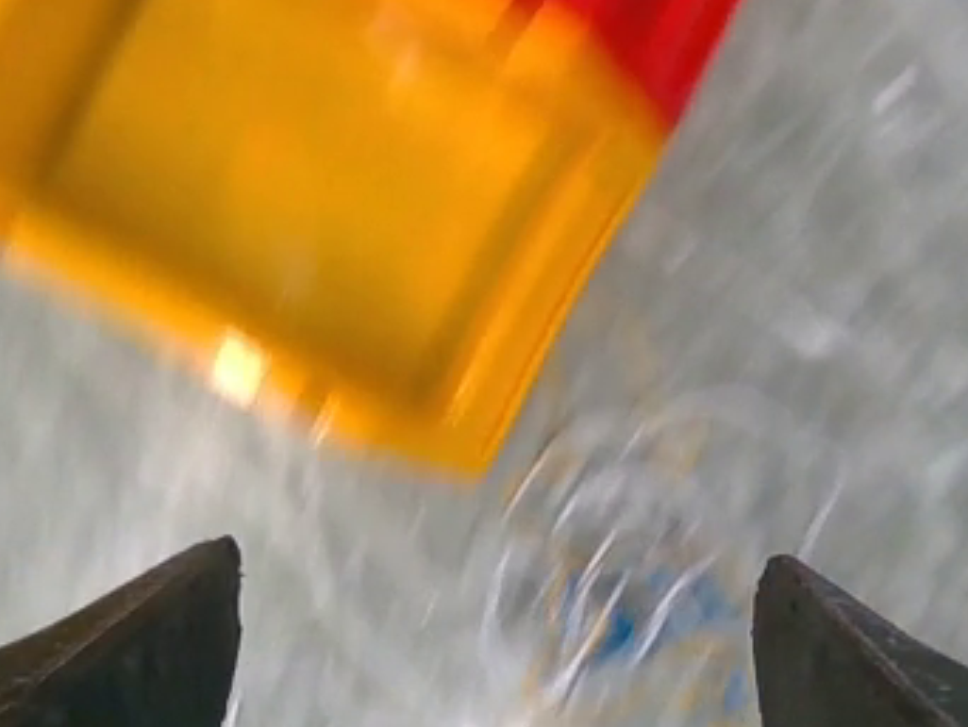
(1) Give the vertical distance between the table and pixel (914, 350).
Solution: 0 millimeters.
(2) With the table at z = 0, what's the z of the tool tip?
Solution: 227 millimeters.
